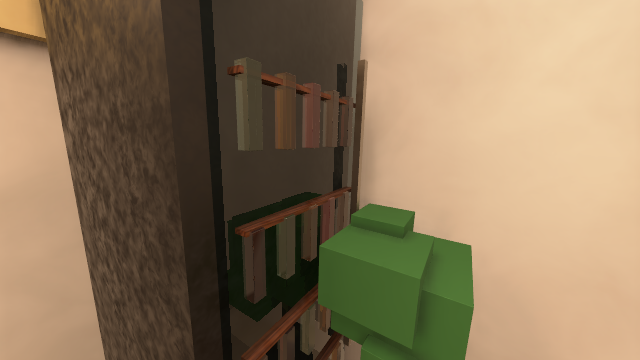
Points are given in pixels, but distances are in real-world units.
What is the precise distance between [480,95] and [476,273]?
0.740 metres

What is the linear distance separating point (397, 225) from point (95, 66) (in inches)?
39.88

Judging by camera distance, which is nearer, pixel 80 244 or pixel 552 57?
pixel 552 57

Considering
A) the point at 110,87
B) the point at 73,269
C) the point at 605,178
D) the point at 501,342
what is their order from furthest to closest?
the point at 73,269 → the point at 501,342 → the point at 605,178 → the point at 110,87

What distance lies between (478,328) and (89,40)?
5.671ft

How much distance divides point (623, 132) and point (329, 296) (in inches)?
41.44

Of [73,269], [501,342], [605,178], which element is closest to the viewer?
[605,178]

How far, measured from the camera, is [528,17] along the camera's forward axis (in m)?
0.777

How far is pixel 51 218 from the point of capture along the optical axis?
971 mm

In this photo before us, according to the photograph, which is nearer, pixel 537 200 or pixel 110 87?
pixel 110 87

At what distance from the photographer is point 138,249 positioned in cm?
63.9

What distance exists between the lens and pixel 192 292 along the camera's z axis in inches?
20.27

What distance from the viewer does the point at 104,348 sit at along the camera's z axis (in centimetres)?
109.4

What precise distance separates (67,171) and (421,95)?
1.594 meters

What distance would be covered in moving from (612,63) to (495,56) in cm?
30.4

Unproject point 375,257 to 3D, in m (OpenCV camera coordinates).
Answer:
(0.161, 0.225, 0.654)

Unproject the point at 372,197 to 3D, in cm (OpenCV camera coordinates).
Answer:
(27.5, 9.2, 118.0)

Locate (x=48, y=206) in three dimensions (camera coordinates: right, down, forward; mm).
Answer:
(-1157, 113, 960)

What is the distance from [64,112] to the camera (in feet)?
2.828

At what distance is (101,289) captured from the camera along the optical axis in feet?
3.122

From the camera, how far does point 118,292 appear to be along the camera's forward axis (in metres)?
0.816

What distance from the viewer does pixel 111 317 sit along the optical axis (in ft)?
3.043

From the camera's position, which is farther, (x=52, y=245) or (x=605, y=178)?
(x=52, y=245)
